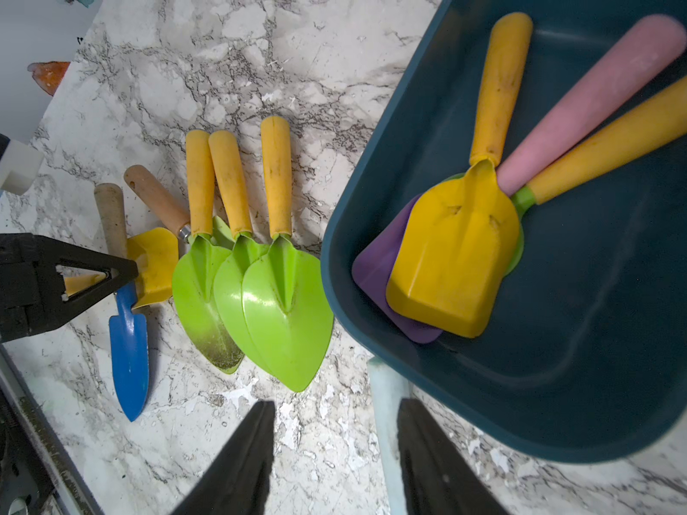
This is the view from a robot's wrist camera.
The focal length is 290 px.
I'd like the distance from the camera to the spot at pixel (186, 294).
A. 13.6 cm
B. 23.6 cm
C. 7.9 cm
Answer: B. 23.6 cm
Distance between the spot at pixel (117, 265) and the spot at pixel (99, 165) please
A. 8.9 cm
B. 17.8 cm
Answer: B. 17.8 cm
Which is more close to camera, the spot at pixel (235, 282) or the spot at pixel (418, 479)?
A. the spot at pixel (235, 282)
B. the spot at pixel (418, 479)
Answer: B. the spot at pixel (418, 479)
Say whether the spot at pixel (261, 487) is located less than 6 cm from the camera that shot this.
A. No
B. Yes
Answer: A. No
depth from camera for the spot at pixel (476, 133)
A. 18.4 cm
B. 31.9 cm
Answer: A. 18.4 cm
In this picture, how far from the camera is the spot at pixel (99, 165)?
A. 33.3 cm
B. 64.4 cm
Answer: A. 33.3 cm
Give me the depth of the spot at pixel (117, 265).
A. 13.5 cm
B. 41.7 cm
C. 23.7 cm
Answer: C. 23.7 cm
